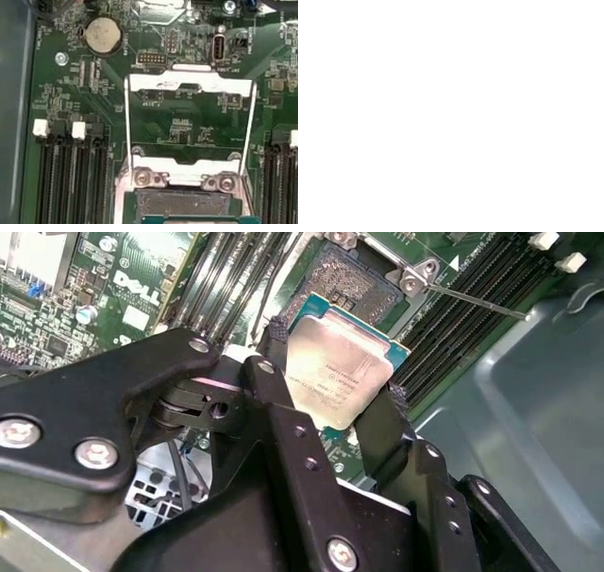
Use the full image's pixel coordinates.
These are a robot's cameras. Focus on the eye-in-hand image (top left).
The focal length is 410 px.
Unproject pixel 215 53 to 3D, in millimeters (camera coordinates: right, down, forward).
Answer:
(37, -32, 225)

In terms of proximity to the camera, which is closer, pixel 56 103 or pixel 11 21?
pixel 11 21

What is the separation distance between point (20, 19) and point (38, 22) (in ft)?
0.055

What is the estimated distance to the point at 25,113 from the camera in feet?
0.776

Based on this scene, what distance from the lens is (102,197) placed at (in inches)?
9.12

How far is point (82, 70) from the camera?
9.40 inches

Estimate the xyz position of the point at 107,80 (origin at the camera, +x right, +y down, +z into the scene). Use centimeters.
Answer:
(-2.3, -1.8, 23.7)

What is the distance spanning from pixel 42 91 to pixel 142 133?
0.062 m

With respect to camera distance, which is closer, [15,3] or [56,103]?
[15,3]

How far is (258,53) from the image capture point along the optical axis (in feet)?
0.761

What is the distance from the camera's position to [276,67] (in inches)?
9.09

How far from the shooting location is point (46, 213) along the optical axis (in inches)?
9.15

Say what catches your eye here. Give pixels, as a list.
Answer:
- cover (190, 85)

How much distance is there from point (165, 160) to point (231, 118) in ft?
0.146

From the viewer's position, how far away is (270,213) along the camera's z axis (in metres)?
0.223

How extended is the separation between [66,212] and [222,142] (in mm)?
95

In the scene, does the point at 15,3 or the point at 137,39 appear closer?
the point at 15,3

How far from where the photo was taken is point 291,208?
0.729 feet
